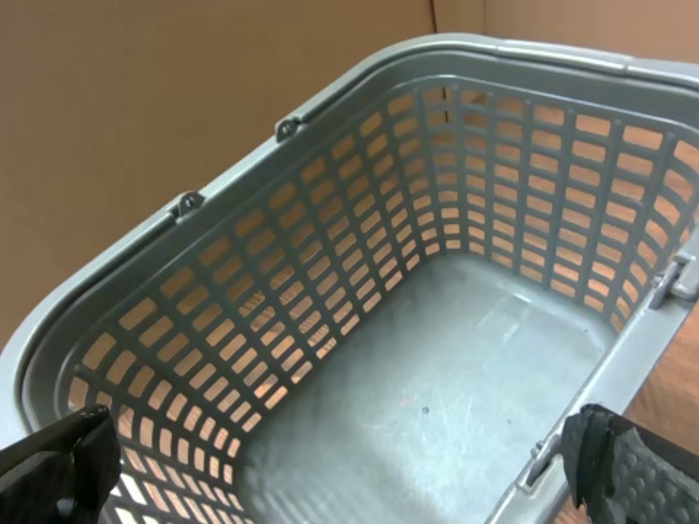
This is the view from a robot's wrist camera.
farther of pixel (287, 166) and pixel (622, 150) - pixel (287, 166)
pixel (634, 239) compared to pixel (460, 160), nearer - pixel (634, 239)
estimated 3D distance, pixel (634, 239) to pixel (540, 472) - 25.7 centimetres
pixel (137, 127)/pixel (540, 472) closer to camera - pixel (540, 472)
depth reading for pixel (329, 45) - 59.1 centimetres
